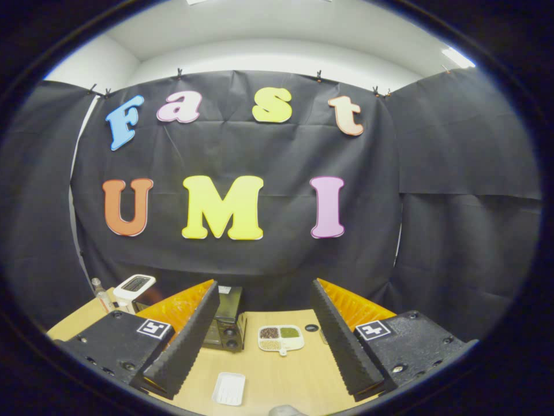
- how far away is the spot at pixel [224, 105] from the camera in this shot
- 0.744 m.
- Any white divided dish in view? Write 1 for yes and 0 for no.
- 1
- How far does the camera sit from the white appliance?
- 0.497 m.
- Is there a dark toaster oven in this image? Write 1 for yes and 0 for no.
- 1
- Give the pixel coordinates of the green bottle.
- Not in the image.
